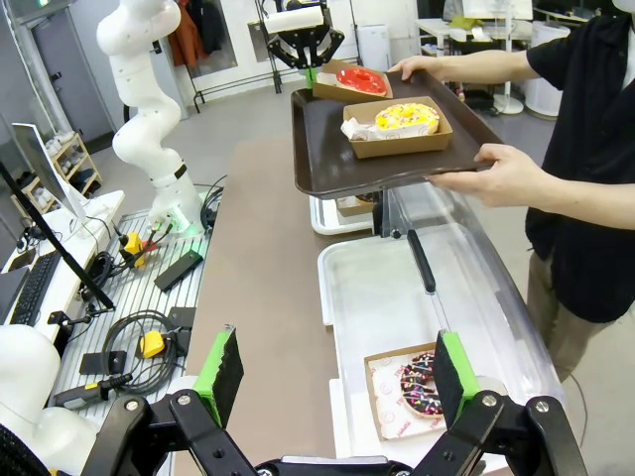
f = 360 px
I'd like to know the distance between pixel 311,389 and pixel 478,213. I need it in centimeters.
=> Close to 176.7 cm.
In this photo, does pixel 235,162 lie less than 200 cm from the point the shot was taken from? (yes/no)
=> Yes
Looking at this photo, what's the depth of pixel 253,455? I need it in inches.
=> It's about 17.8 in away.
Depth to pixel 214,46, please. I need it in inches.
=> Estimated at 144.2 in.
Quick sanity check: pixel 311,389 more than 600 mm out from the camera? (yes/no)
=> No
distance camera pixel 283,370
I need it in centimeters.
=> About 54.9 cm from the camera.
